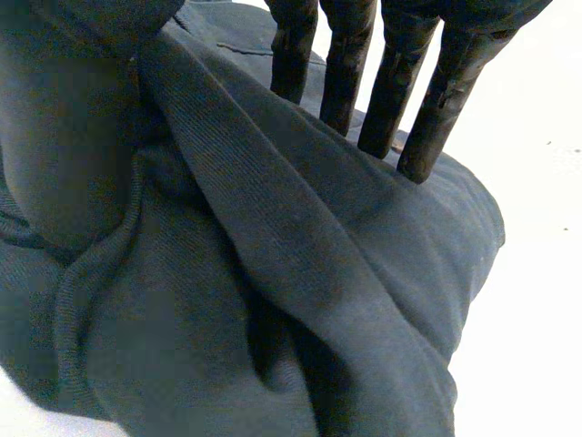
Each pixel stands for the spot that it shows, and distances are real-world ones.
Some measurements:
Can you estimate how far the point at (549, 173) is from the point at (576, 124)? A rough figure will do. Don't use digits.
eight centimetres

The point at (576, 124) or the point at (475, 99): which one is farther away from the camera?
the point at (475, 99)

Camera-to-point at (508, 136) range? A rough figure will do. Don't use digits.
fifty-nine centimetres

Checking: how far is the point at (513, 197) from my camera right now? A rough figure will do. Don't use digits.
fifty-eight centimetres

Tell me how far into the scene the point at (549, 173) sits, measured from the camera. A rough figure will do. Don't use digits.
fifty-five centimetres

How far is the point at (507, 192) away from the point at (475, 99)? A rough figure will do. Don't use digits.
seventeen centimetres

